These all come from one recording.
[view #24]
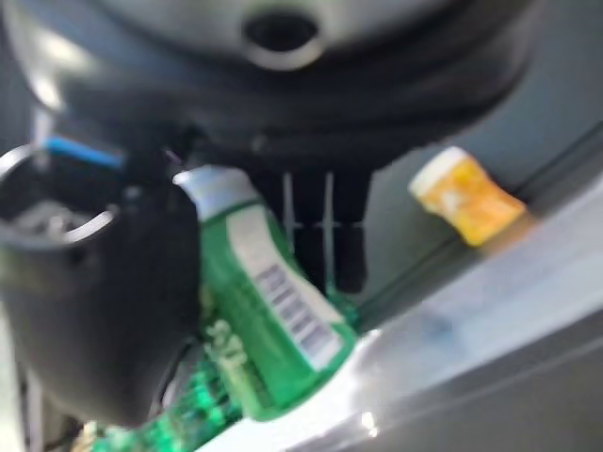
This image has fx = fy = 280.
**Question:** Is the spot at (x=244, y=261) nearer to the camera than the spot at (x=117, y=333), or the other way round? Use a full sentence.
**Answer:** Of the spot at (x=117, y=333) and the spot at (x=244, y=261), the camera is closer to the spot at (x=117, y=333).

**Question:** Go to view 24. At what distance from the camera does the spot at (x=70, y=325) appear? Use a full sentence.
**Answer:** The picture puts the spot at (x=70, y=325) at a depth of 64 mm.

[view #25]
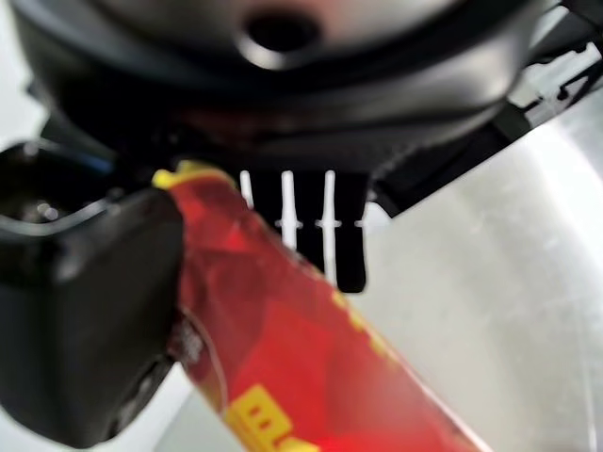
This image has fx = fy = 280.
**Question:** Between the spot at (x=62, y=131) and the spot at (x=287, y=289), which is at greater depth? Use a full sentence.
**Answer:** Measured from the camera, the farther of the spot at (x=62, y=131) and the spot at (x=287, y=289) is the spot at (x=287, y=289).

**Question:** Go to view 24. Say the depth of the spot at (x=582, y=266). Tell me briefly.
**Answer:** The spot at (x=582, y=266) is at a depth of 99 mm.

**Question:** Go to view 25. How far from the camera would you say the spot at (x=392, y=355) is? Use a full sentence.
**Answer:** Looking through the camera, the spot at (x=392, y=355) is about 101 mm away.

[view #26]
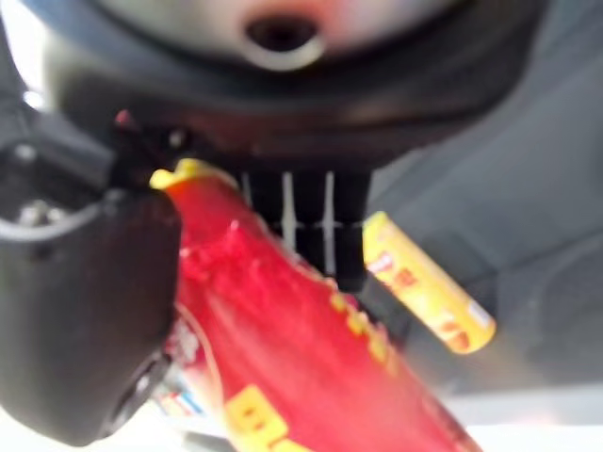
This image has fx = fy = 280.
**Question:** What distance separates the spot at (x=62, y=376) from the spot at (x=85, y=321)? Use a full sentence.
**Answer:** The 3D distance between the spot at (x=62, y=376) and the spot at (x=85, y=321) comes to 15 mm.

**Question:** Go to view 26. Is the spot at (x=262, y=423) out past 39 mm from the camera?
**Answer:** yes

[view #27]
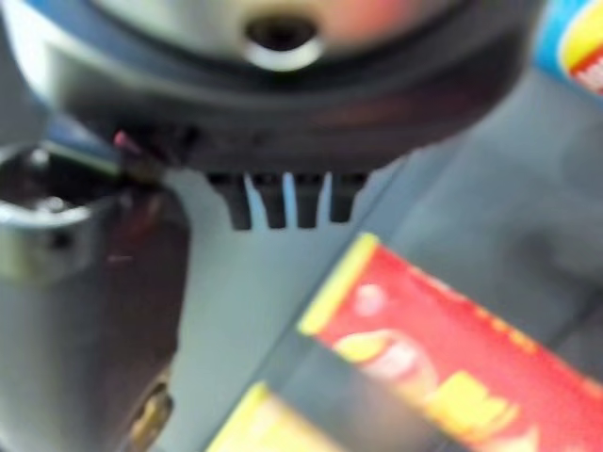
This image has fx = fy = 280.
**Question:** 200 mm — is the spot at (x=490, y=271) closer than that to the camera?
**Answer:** no

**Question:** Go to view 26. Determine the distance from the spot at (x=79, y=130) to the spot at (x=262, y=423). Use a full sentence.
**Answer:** In the real scene, the spot at (x=79, y=130) and the spot at (x=262, y=423) are separated by 89 mm, point to point.

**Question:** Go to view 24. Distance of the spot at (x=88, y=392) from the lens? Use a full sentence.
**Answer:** Measured from the camera, the spot at (x=88, y=392) is 71 mm away.

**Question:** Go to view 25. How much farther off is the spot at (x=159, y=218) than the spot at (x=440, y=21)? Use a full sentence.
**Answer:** Subtracting the depth of the spot at (x=440, y=21) from that of the spot at (x=159, y=218) gives 24 mm.

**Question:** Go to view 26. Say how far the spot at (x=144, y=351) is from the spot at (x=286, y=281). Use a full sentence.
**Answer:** The direct distance between the spot at (x=144, y=351) and the spot at (x=286, y=281) works out to 45 mm.

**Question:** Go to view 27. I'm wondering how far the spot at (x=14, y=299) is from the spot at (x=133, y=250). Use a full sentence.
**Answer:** Taking depth into account, the spot at (x=133, y=250) and the spot at (x=14, y=299) are 26 mm apart.

